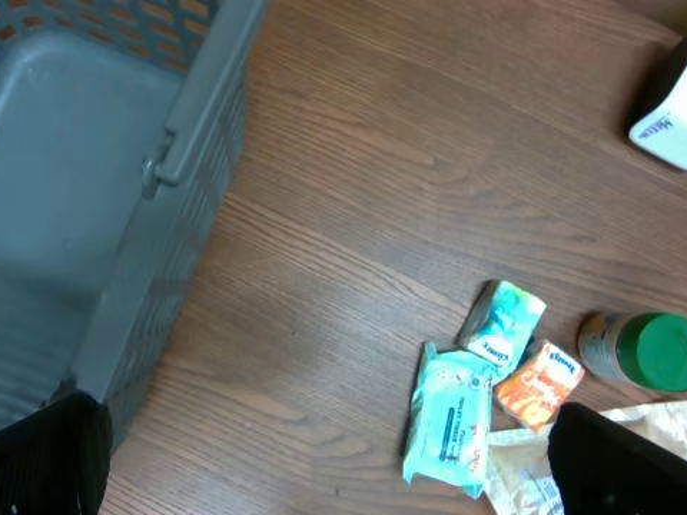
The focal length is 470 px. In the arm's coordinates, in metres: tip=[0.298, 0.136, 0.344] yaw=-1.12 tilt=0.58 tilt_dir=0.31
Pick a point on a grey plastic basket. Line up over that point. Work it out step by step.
Grey plastic basket: pixel (56, 106)
Going straight down, the gripper lands at: (292, 338)
Gap right in the picture ~ -0.223 m
Gap up in the picture ~ 0.210 m
Picture right, in the arm's axes = (cos(yaw), sin(yaw)) = (cos(-1.12), sin(-1.12)) = (0.436, -0.900)
Picture up, in the arm's axes = (-sin(yaw), cos(yaw)) = (0.900, 0.436)
Move = gap right * picture right + gap up * picture up = -0.223 * (0.436, -0.900) + 0.210 * (0.900, 0.436) = (0.092, 0.292) m
Goal = tip + move = (0.298, 0.136) + (0.092, 0.292) = (0.390, 0.428) m
Length of the move = sqrt(0.092**2 + 0.292**2) = 0.306 m
Already lined up (within 0.02 m)? 0.306 >= 0.02, so no
